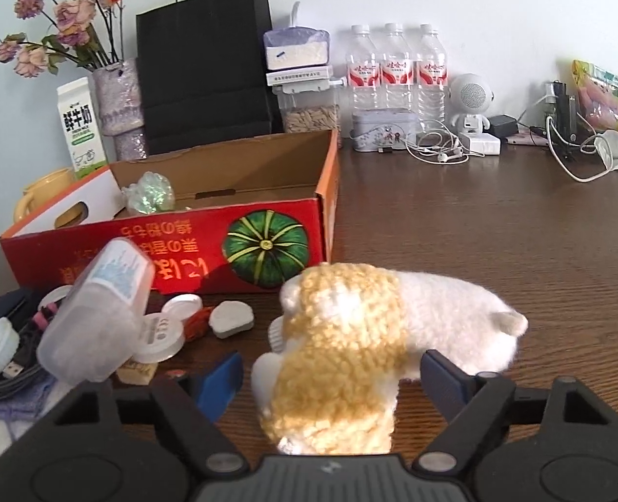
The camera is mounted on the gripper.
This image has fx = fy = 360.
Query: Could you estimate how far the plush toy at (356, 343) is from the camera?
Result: Roughly 5.6 inches
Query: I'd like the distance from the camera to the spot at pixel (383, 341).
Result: Roughly 5.7 inches
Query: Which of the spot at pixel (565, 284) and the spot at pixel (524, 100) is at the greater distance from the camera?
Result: The spot at pixel (524, 100)
